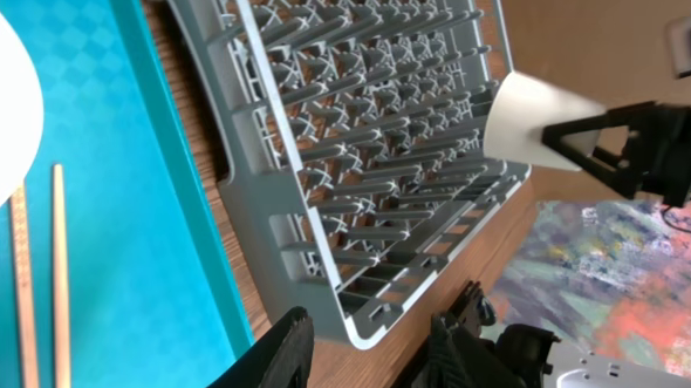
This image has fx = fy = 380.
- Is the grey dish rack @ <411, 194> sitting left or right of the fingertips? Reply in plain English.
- The grey dish rack @ <411, 194> is positioned to the gripper's right.
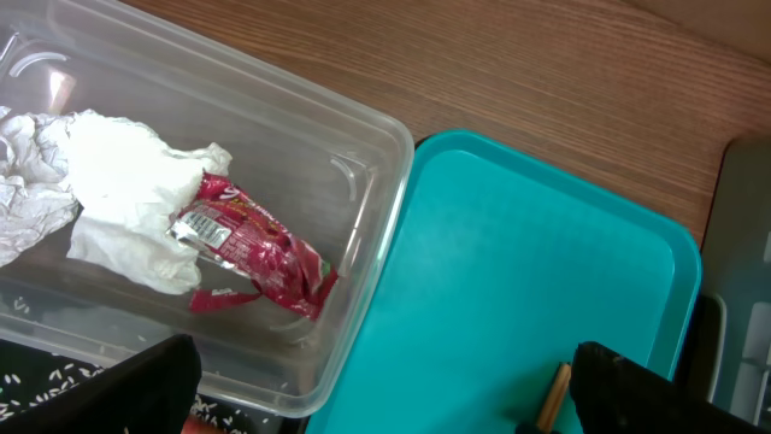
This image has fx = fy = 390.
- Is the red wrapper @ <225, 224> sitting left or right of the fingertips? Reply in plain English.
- The red wrapper @ <225, 224> is positioned to the gripper's left.
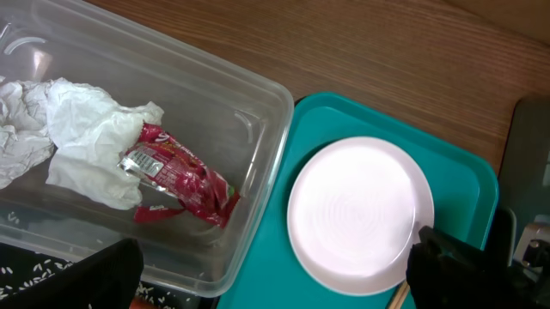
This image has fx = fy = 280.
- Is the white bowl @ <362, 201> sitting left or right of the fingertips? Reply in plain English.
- The white bowl @ <362, 201> is positioned to the gripper's right.
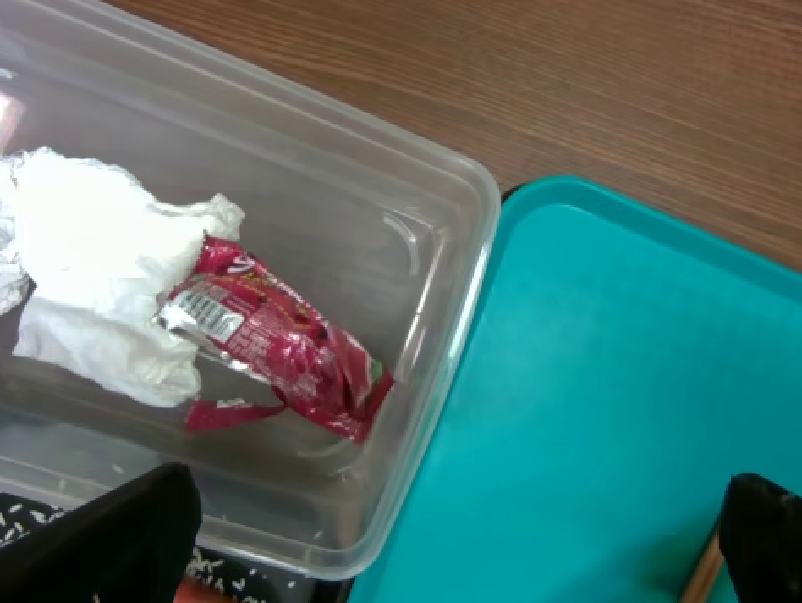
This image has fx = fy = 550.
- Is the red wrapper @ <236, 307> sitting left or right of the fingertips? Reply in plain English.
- The red wrapper @ <236, 307> is positioned to the gripper's left.
